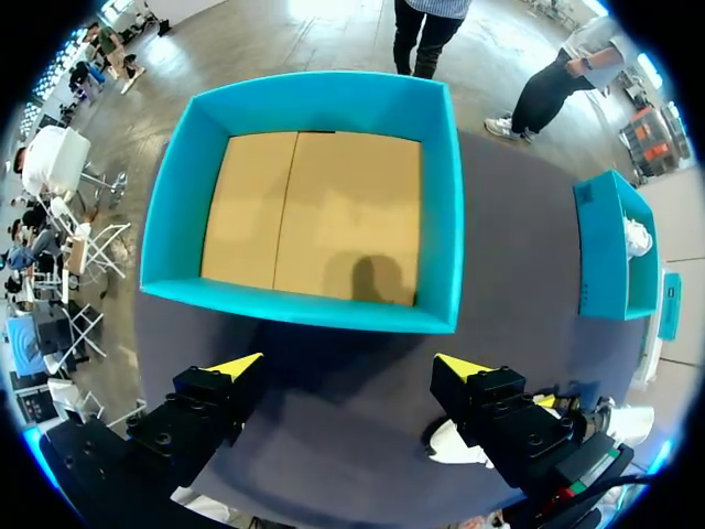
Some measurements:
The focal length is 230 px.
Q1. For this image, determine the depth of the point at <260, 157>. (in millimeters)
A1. roughly 349 mm

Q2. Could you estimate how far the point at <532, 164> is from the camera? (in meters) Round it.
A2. roughly 0.34 m

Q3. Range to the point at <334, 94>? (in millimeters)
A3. roughly 254 mm

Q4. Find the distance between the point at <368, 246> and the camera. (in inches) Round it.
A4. roughly 13 in

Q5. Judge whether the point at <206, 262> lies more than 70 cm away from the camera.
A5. no

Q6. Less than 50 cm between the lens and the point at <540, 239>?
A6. yes

